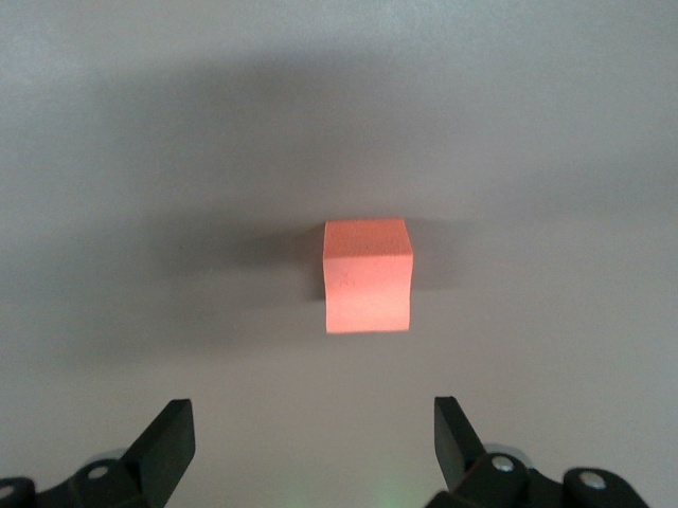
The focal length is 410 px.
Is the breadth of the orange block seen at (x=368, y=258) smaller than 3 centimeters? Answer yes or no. No
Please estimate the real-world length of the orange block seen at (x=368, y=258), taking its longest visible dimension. About 8.1 centimeters
